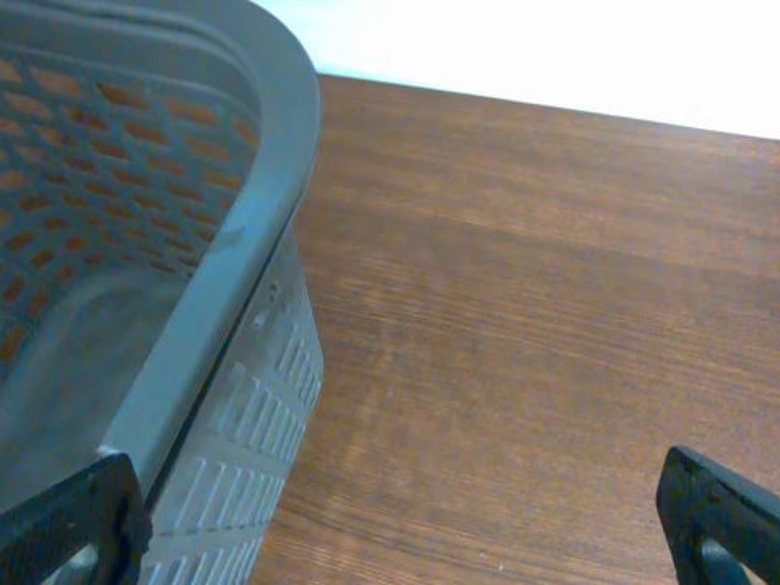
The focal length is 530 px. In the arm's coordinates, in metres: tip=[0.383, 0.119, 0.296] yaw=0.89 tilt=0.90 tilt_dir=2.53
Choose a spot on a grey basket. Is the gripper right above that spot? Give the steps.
Grey basket: pixel (99, 124)
Going straight down, the gripper lands at: (431, 528)
Offset right in the picture ≈ -0.164 m
Offset up in the picture ≈ 0.181 m
Picture right, in the arm's axes = (cos(yaw), sin(yaw)) = (cos(0.89), sin(0.89)) = (0.629, 0.777)
Picture up, in the arm's axes = (-sin(yaw), cos(yaw)) = (-0.777, 0.629)
Move = offset right × picture right + offset up × picture up = -0.164 × (0.629, 0.777) + 0.181 × (-0.777, 0.629) = (-0.244, -0.014) m
New position = tip + move = (0.383, 0.119) + (-0.244, -0.014) = (0.139, 0.105) m
Length of the move = √((-0.244)² + (-0.014)²) = 0.244 m
Lined up (within 0.02 m)? 0.244 ≥ 0.02, so no
